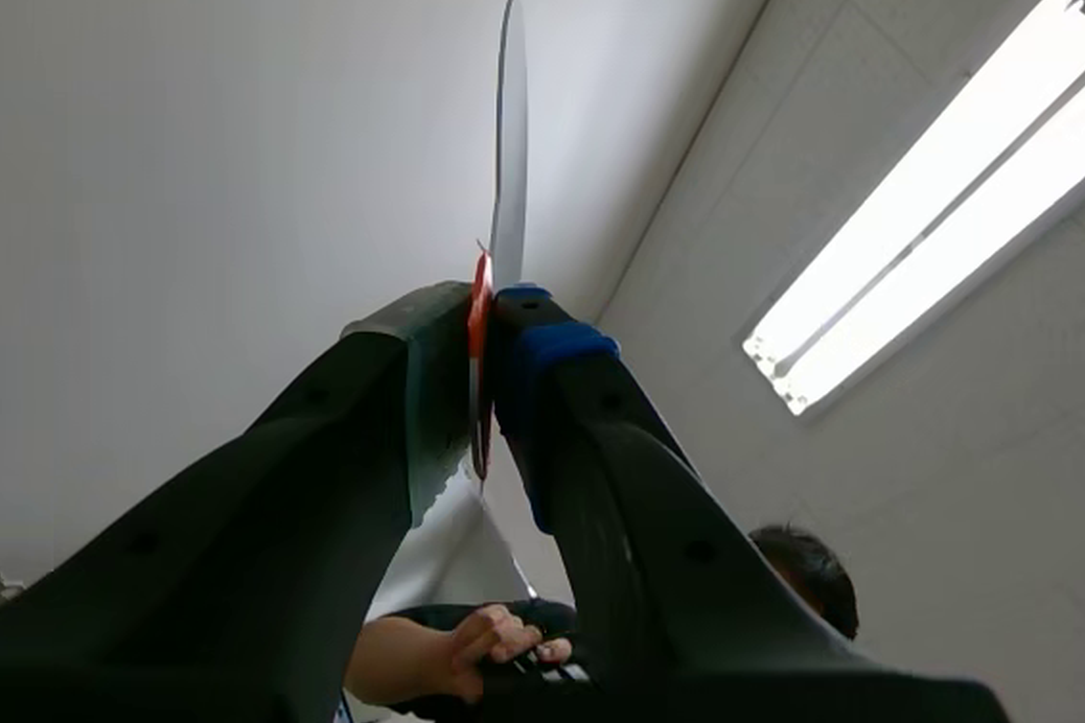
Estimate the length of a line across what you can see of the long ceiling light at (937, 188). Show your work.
True span ~ 26.5 cm
Edges: (906, 153), (994, 252)
Apparent span = sqrt((994 - 906)**2 + (252 - 153)**2) = 132 px
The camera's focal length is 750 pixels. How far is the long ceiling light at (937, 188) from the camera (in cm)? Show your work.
Distance = focal length * true span / apparent span = 750 * 26.5 / 132 = 150.6 cm
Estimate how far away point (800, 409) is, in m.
2.047
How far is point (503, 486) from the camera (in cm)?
253.7
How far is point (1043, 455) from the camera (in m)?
1.551
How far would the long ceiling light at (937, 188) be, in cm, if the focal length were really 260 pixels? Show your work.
Distance = focal length * true span / apparent span = 260 * 26.5 / 132 = 52.2 cm
